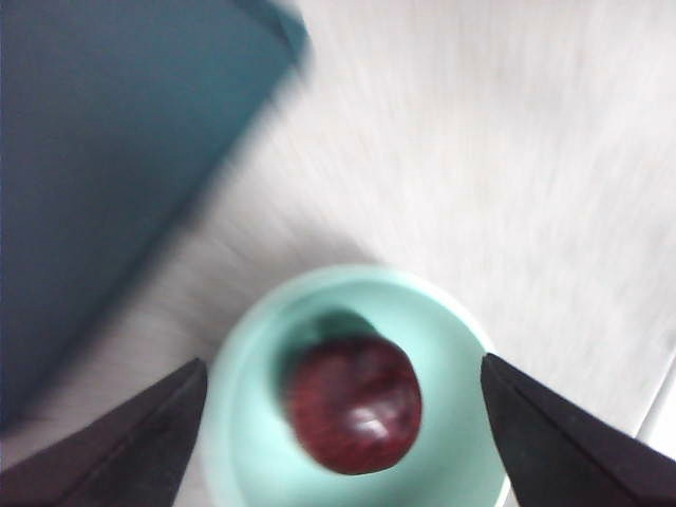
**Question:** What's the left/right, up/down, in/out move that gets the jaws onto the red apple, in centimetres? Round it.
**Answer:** 0 cm right, 5 cm down, 5 cm forward

